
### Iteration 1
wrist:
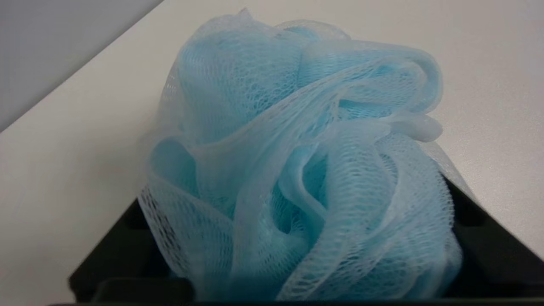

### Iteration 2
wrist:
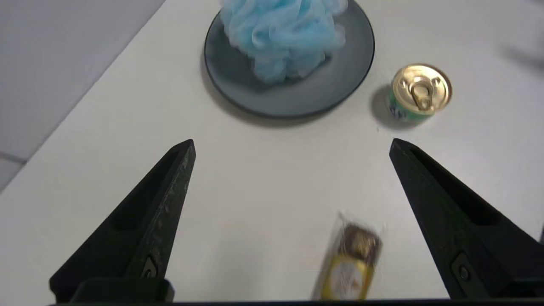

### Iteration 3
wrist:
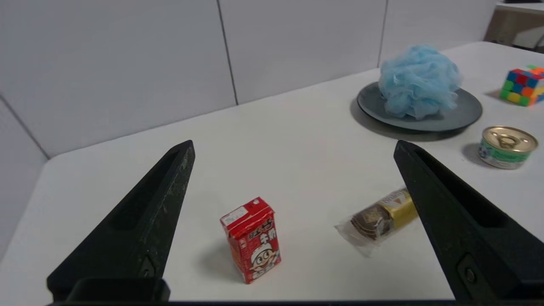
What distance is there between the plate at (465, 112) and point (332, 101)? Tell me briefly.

Approximately 24.8 centimeters.

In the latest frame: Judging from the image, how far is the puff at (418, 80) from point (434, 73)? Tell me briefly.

Roughly 2.9 centimeters in a straight line.

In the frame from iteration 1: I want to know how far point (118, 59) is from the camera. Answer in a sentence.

It's roughly 18.3 centimeters from the lens.

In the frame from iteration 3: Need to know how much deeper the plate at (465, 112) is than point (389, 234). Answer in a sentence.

That's about 18.1 centimeters.

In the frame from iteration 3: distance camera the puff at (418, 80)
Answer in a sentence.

It's about 46.7 centimeters away.

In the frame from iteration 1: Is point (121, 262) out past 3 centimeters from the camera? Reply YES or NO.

YES.

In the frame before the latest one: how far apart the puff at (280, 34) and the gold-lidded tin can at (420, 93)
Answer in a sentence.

The distance is about 17.3 centimeters.

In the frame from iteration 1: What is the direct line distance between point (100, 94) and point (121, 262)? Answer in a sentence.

They're about 15.5 centimeters apart.

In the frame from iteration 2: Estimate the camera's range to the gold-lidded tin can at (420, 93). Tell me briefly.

31.3 centimeters.

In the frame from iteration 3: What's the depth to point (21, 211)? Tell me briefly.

About 41.8 centimeters from the camera.

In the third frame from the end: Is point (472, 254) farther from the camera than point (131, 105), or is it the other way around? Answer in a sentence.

I'd go with point (131, 105).

